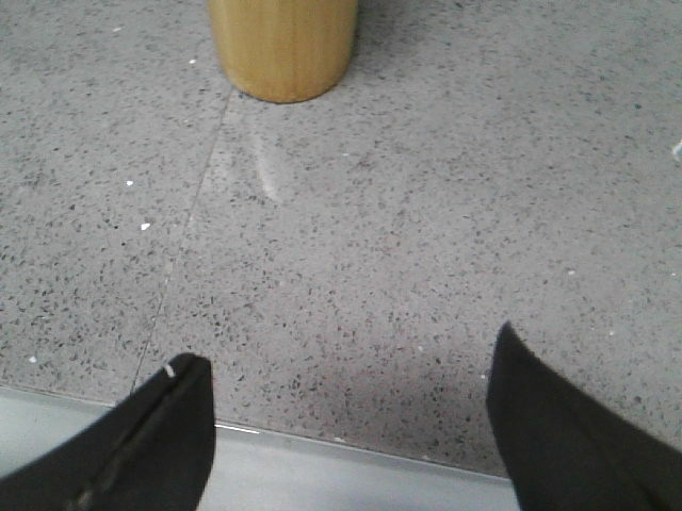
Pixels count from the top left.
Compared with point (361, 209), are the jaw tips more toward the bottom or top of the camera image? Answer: Bottom
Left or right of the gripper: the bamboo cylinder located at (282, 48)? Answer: Left
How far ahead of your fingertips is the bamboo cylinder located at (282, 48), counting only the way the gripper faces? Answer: 18 centimeters
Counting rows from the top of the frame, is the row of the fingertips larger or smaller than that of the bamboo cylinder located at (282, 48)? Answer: Larger
